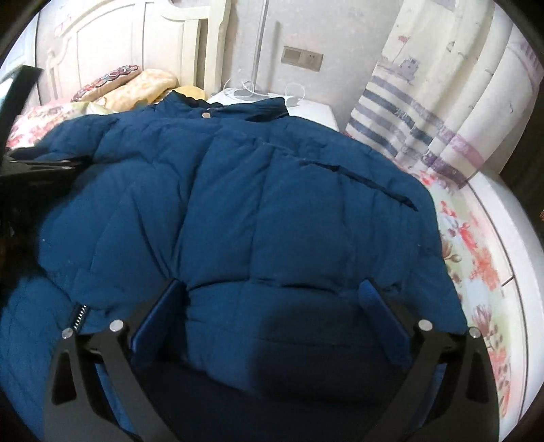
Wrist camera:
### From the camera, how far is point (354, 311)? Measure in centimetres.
The camera is 9.5 centimetres from point (354, 311).

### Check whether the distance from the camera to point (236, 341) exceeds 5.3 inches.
Nope.

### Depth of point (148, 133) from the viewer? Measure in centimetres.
About 14.9 centimetres from the camera.

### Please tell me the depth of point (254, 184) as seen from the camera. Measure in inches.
Around 4.7 inches.

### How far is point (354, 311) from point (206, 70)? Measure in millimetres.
Around 1046 millimetres.

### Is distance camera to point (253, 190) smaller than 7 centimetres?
Nope.

